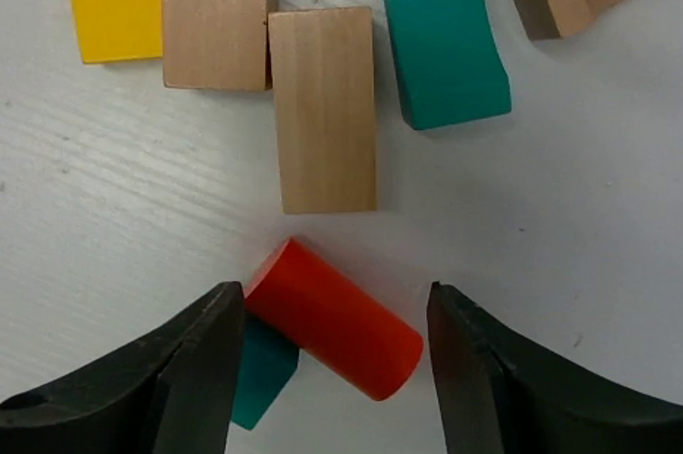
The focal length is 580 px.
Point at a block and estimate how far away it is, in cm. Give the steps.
Location: (324, 109)
Edge pixels: (320, 7), (327, 212)
Apparent size = √((327 − 320)² + (212 − 7)²) = 205 px
Real size ≈ 5.0 cm
Distance from the camera = focal length × real size ÷ apparent size = 580 × 5.0 ÷ 205 = 14.1 cm
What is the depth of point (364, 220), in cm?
17.1
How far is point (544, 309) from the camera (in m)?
0.178
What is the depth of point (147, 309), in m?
0.180
